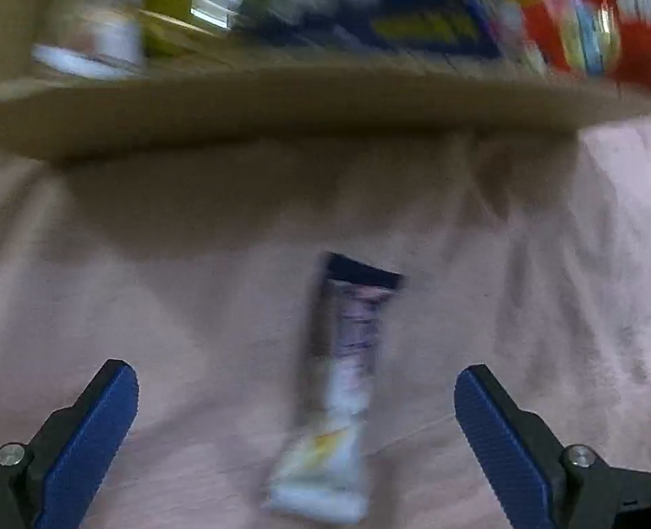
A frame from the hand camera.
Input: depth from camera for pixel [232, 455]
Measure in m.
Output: Pixel [232, 455] sits about 0.127m away.
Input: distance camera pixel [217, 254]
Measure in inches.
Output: I'd say 5.7in.
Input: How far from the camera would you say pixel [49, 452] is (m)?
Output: Depth: 0.065m.
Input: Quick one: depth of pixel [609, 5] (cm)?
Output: I'd say 9.3cm.
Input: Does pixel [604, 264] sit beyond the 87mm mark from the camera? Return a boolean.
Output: true
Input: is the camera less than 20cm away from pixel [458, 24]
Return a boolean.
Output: true
